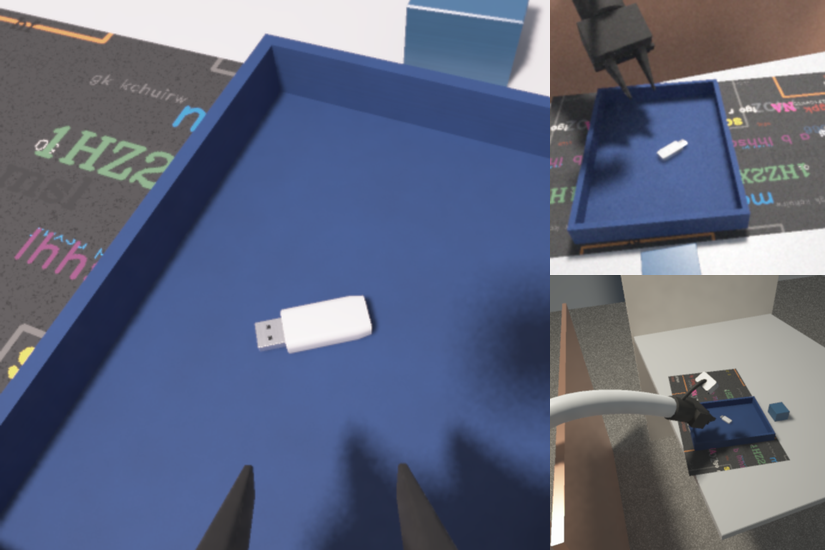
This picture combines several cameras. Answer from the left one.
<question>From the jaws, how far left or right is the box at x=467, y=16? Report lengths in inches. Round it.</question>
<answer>Right: 3 in</answer>
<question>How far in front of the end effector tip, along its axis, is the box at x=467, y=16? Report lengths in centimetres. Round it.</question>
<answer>About 20 cm</answer>
